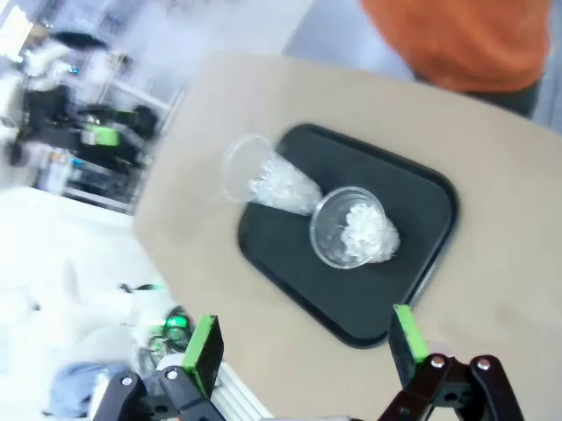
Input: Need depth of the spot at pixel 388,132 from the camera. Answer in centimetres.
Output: 45.1
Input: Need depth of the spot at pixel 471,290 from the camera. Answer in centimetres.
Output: 33.1
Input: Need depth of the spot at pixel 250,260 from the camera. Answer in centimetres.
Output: 58.6
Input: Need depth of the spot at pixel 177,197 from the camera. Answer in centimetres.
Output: 82.9
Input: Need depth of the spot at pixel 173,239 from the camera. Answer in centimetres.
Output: 81.1
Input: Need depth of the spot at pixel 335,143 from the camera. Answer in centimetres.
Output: 50.9
